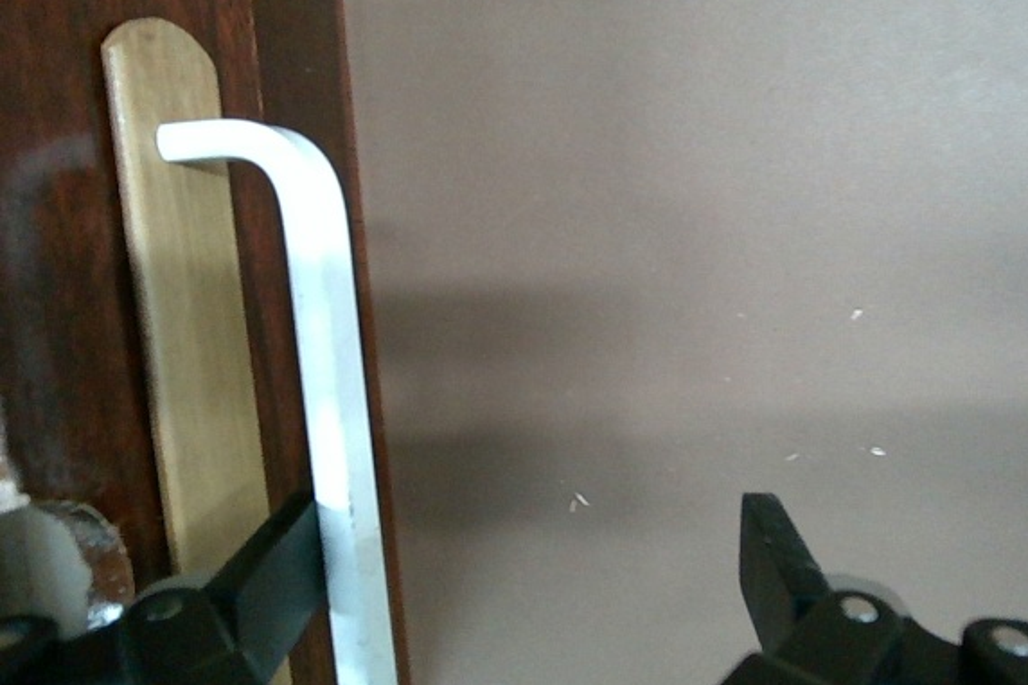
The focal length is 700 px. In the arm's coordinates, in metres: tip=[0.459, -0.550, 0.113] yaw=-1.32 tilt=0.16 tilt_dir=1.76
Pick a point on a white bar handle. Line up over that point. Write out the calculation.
White bar handle: pixel (333, 371)
Where the gripper would land: (603, 396)
Gap right in the picture ≈ -0.031 m
Gap up in the picture ≈ 0.046 m
Picture right, in the arm's axes = (cos(yaw), sin(yaw)) = (cos(-1.32), sin(-1.32)) = (0.248, -0.969)
Picture up, in the arm's axes = (-sin(yaw), cos(yaw)) = (0.969, 0.248)
Move = gap right · picture right + gap up · picture up = -0.031 · (0.248, -0.969) + 0.046 · (0.969, 0.248) = (0.037, 0.041) m
New position = tip + move = (0.459, -0.550) + (0.037, 0.041) = (0.496, -0.509) m
Distance to move = √(0.037² + 0.041²) = 0.055 m
Lined up already (within 0.02 m)? 0.055 ≥ 0.02, so no
